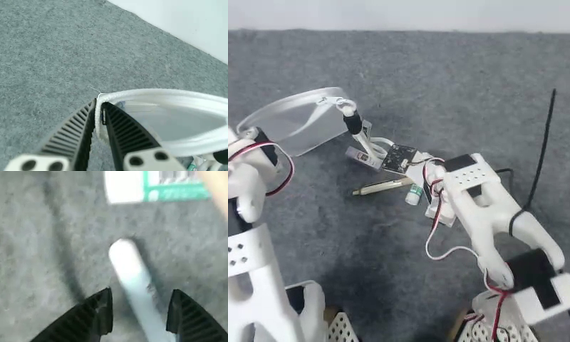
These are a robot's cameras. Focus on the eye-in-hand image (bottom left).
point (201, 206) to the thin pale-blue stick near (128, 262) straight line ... 3.8cm.
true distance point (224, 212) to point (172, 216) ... 2.9cm.
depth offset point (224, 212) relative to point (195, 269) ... -3.6cm.
